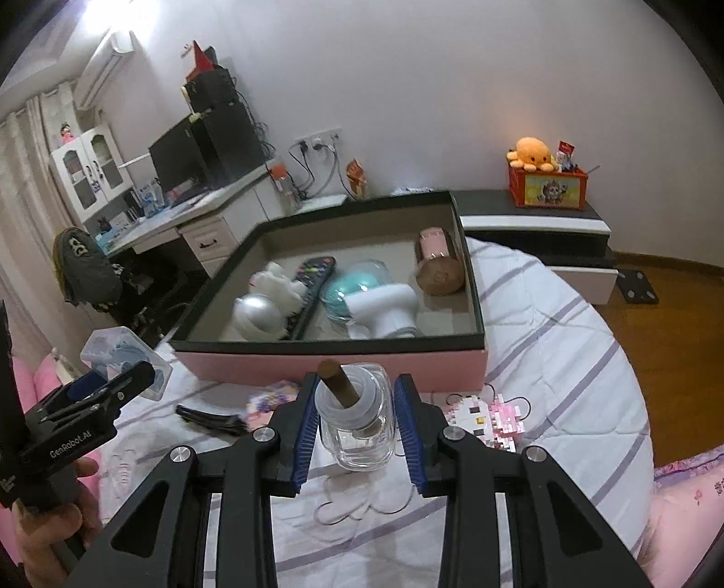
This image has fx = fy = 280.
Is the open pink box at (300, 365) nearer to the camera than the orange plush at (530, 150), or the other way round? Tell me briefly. Going with the open pink box.
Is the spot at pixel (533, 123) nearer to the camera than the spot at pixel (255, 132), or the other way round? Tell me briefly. Going with the spot at pixel (533, 123).
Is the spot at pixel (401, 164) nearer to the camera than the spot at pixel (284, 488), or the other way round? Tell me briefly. Going with the spot at pixel (284, 488).
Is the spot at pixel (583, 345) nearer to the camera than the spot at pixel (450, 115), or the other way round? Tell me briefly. Going with the spot at pixel (583, 345).
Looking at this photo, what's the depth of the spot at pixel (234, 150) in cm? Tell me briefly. Around 107.4 cm.
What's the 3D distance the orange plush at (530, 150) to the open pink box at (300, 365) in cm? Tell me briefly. ~110.0 cm
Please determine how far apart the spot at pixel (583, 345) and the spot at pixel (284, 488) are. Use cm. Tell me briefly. About 23.1 cm apart.
